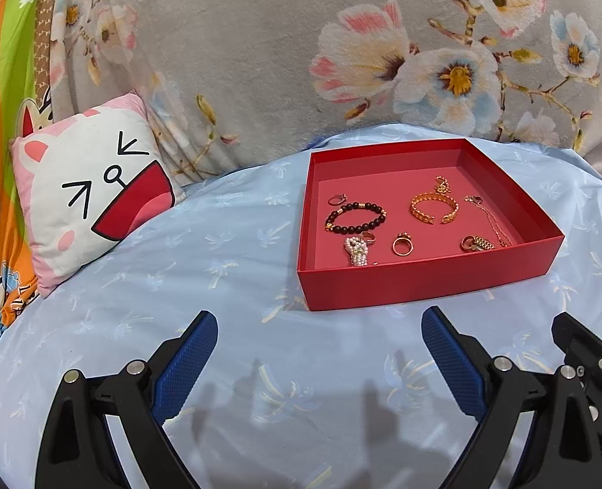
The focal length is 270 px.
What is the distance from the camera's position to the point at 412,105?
0.396 meters

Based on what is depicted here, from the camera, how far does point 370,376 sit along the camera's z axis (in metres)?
0.155

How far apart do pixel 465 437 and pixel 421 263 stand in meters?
0.124

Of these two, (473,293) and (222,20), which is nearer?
(473,293)

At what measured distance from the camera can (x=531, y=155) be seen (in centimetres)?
31.6

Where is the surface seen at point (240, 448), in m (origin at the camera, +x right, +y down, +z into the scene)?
(-0.039, 0.125, 0.124)

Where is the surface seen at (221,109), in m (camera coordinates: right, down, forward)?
(-0.158, -0.260, 0.451)

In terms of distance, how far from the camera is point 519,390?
0.044 meters

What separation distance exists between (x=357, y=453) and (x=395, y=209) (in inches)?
10.33

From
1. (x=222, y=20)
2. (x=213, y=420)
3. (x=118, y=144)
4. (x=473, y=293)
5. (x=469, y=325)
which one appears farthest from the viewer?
(x=118, y=144)

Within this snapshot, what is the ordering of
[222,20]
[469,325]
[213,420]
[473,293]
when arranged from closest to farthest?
[213,420], [469,325], [473,293], [222,20]

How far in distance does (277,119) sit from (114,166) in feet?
1.058

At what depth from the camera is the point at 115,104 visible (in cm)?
42.0

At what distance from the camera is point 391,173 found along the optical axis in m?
0.369

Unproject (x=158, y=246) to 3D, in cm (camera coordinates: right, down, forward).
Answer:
(-21.8, 0.5, 36.5)

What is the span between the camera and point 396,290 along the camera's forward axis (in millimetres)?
192

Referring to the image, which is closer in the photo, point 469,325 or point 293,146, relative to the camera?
point 469,325

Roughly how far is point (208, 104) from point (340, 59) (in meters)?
0.263

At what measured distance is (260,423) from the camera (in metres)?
0.139

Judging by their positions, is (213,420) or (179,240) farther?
(179,240)

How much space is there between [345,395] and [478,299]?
134mm

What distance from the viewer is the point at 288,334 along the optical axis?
20.0cm

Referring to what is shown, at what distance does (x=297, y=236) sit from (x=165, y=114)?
0.441 m
